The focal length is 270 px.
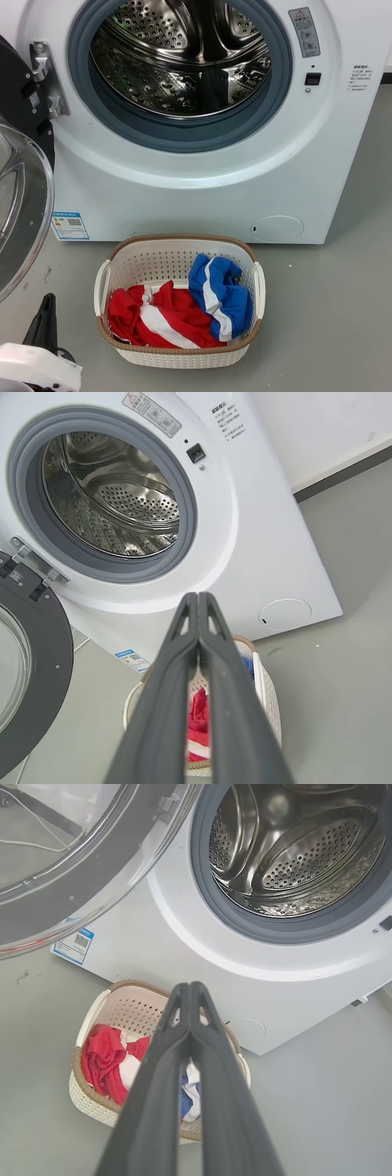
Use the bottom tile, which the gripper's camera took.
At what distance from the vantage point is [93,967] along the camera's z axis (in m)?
0.622

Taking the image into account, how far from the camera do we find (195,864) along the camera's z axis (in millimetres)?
444

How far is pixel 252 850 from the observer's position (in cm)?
75.9

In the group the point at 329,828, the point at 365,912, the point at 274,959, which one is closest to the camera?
the point at 365,912

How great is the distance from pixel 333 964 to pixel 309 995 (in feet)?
0.272

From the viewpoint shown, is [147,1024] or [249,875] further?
[249,875]

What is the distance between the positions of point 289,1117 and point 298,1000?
0.351 meters

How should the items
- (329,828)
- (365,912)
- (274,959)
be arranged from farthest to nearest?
(329,828) → (274,959) → (365,912)

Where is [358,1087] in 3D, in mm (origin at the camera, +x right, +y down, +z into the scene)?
(588, 391, 957)

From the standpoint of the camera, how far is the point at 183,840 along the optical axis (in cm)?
41.8

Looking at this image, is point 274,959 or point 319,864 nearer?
point 274,959

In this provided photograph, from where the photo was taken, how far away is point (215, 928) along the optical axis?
0.518m

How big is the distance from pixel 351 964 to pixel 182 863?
1.221 ft

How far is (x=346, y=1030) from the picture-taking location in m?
1.165

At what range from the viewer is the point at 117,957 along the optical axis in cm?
58.7

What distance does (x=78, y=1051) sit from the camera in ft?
1.257

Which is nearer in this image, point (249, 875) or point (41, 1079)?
point (41, 1079)

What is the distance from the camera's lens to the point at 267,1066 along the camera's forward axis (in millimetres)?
791

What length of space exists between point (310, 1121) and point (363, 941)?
0.538 meters

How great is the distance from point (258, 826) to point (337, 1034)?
0.863 metres

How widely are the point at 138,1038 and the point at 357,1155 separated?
2.372ft

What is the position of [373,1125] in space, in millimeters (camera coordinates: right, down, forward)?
(592, 485, 873)

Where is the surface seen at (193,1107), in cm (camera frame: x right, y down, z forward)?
(-0.4, 22.3, 47.5)
